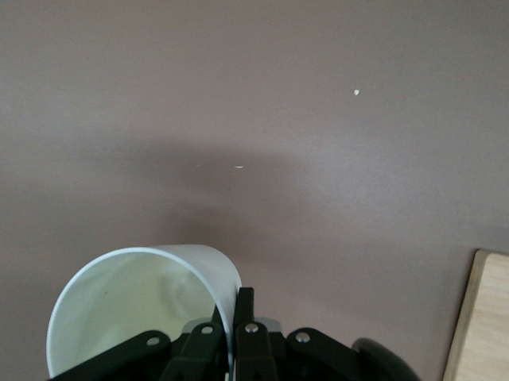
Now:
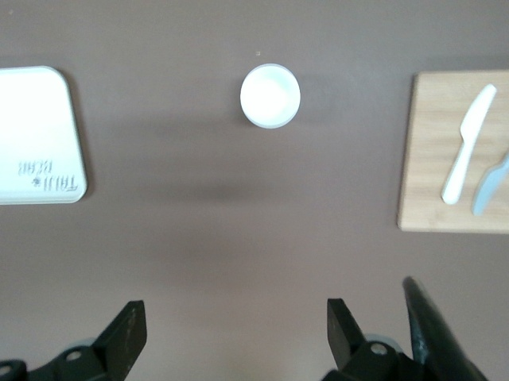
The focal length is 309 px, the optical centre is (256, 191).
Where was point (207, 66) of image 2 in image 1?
[155, 168]
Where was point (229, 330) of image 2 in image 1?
out of view
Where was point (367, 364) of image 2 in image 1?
on the gripper
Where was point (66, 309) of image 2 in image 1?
out of view
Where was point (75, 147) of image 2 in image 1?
out of view
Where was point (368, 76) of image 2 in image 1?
[401, 237]
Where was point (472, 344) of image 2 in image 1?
out of view
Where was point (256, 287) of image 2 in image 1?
out of view
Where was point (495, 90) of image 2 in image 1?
out of view
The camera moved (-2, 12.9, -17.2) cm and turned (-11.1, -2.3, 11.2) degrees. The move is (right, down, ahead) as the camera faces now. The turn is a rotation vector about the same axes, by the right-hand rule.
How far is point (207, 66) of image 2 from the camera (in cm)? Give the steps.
Match in image 1: (155, 168)
Lens distortion: small
Without the rotation = (155, 168) rotated by (11.1, 2.3, -11.2) degrees = (157, 127)
Shift in y = 127 - 66 = 61 px
Pixels from centre = 127 - 191 = -64 px
Depth = (focal length * move down - pixels from centre * move ahead) / shift = (309 * 12.9 - (-64) * (-17.2)) / 61 = (3986.1 - 1100.8) / 61 = 2885.3 / 61 = 47.3 cm
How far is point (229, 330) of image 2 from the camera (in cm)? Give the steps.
Match in image 1: out of view, so can't triangulate
Depth by eye ~ 58.7 cm
